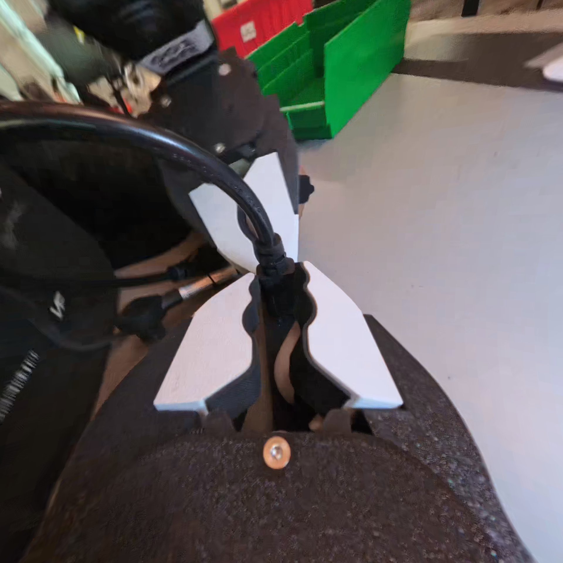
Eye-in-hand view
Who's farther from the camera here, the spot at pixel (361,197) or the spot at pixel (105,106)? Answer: I think the spot at pixel (105,106).
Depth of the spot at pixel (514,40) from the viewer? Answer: Its depth is about 333 millimeters.
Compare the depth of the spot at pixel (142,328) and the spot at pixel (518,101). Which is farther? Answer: Farther: the spot at pixel (518,101)
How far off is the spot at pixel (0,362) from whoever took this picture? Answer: Close to 171 millimeters.
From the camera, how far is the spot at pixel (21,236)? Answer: Somewhere near 222 millimeters.
